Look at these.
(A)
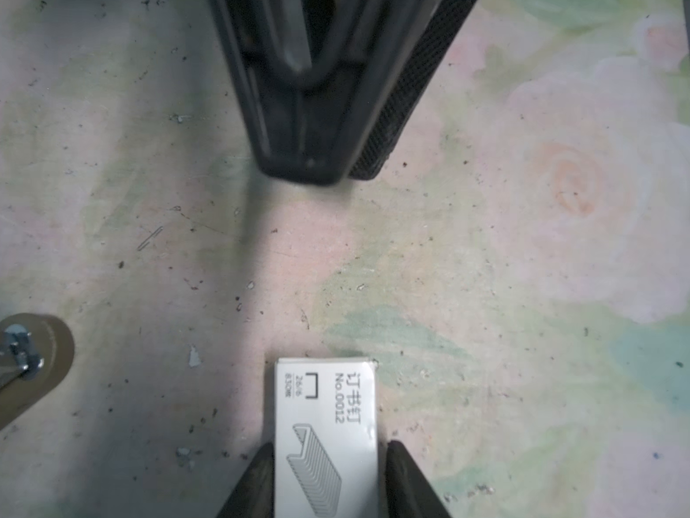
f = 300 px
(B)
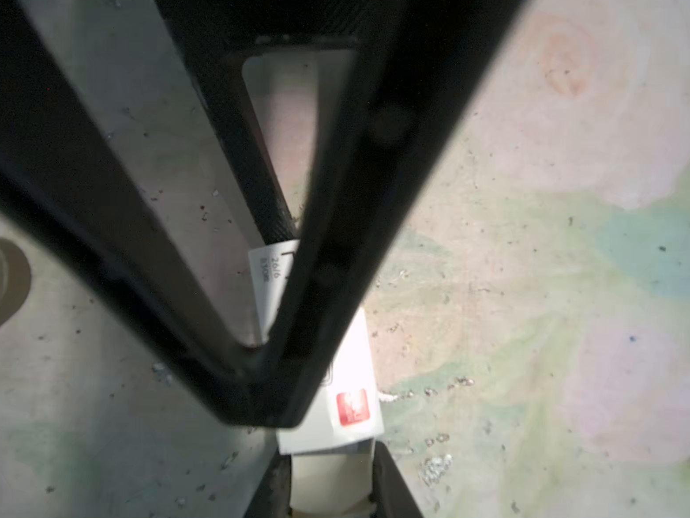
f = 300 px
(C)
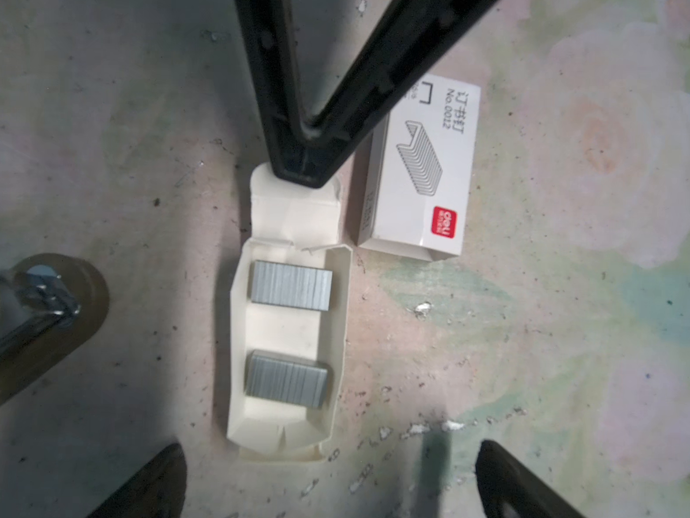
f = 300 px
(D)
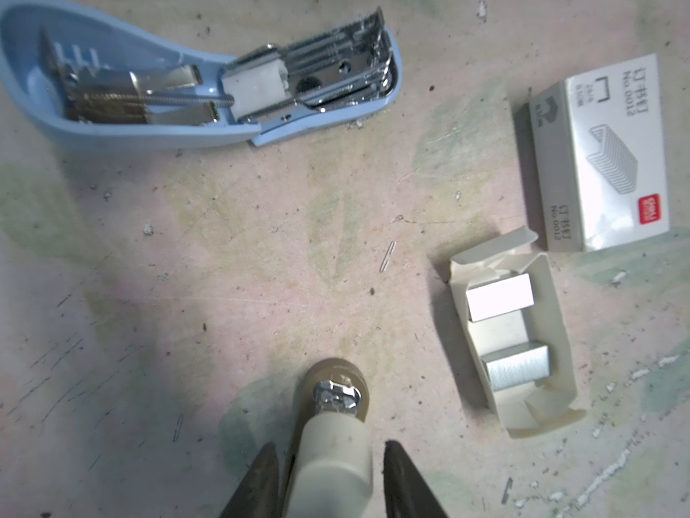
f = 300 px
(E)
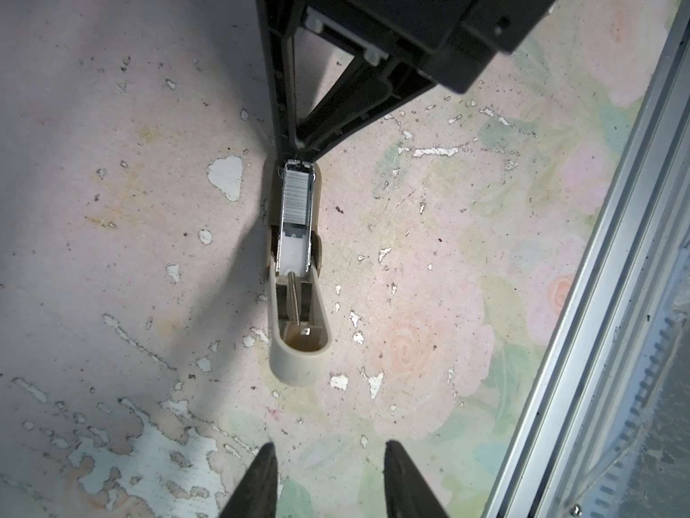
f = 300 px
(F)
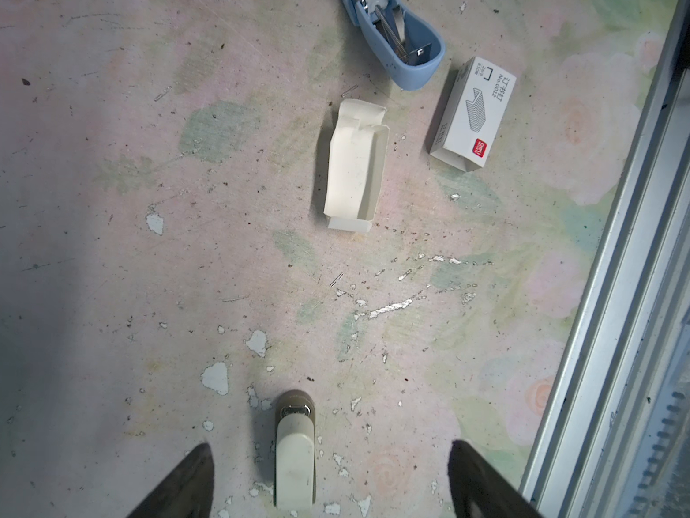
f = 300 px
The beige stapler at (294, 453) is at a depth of 17.2 centimetres.
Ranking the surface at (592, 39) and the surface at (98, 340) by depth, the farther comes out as the surface at (592, 39).
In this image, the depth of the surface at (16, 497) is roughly 17.0 centimetres.
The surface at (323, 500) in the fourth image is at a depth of 7.1 centimetres.
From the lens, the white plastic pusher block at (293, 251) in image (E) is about 15.4 centimetres away.
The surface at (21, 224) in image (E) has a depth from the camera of 12.9 centimetres.
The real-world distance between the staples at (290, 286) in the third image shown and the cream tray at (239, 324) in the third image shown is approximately 1.9 centimetres.
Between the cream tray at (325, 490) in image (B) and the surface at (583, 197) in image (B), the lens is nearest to the cream tray at (325, 490) in image (B).
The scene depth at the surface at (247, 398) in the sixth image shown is 19.3 centimetres.
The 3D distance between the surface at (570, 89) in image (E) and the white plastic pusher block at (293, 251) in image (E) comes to 22.6 centimetres.
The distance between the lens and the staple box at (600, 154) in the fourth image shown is 10.6 centimetres.
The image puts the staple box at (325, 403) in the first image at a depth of 9.0 centimetres.
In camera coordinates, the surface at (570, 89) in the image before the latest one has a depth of 22.8 centimetres.
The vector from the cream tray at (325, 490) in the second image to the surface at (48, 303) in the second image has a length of 10.8 centimetres.
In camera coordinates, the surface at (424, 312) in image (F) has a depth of 21.2 centimetres.
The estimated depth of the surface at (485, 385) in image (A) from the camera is 10.2 centimetres.
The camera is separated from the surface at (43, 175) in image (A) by 11.8 centimetres.
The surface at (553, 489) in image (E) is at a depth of 23.3 centimetres.
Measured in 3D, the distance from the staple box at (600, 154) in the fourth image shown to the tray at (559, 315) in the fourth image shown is 5.3 centimetres.
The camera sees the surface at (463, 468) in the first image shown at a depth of 9.6 centimetres.
